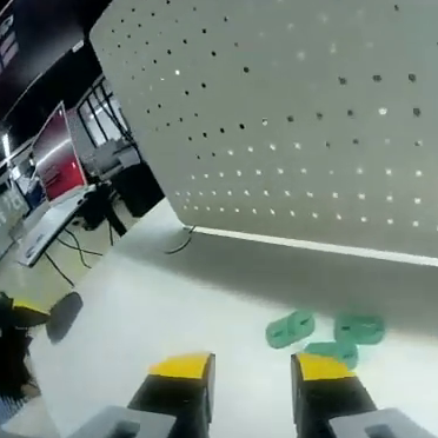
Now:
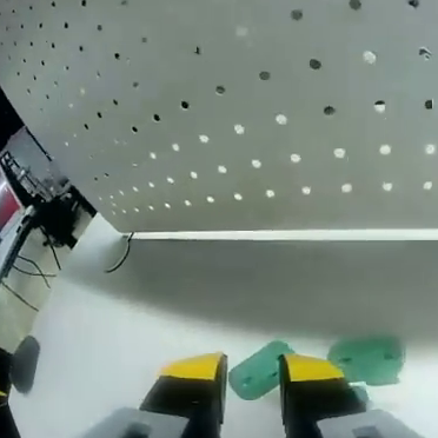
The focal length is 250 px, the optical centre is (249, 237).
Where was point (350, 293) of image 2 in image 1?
[354, 288]
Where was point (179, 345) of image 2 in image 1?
[227, 309]
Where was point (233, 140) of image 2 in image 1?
[297, 176]
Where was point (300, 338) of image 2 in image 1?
[315, 311]
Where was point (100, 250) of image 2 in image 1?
[163, 234]
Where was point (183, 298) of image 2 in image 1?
[234, 278]
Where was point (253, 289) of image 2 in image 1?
[289, 277]
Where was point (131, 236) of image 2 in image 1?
[192, 228]
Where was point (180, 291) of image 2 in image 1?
[233, 273]
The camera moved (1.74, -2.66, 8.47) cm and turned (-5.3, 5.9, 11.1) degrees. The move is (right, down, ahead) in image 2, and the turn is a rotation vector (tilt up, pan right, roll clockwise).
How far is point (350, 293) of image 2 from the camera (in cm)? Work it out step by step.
Match in image 1: (354, 288)
Lens distortion: too large to triangulate
Estimated depth ≈ 15.2 cm
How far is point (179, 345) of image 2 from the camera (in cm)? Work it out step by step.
Match in image 1: (227, 309)
Lens distortion: too large to triangulate
Estimated depth ≈ 17.8 cm
